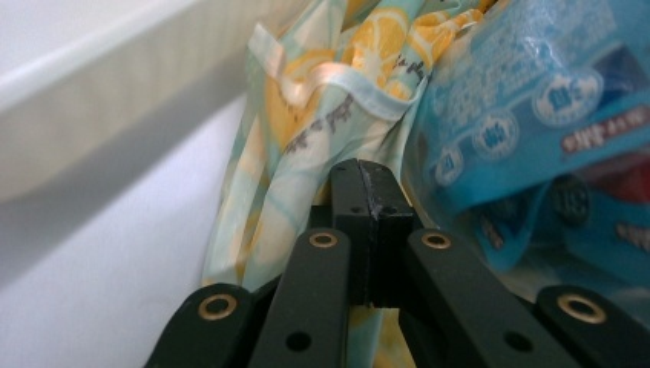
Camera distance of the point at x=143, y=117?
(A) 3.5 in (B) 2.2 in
A
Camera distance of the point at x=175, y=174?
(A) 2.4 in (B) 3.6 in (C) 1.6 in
B
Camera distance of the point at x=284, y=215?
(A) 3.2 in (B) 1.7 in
A
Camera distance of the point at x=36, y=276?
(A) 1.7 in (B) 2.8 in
B
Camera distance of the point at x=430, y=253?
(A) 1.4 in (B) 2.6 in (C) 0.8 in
B
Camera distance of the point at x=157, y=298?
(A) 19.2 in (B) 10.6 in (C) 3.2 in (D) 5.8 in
C
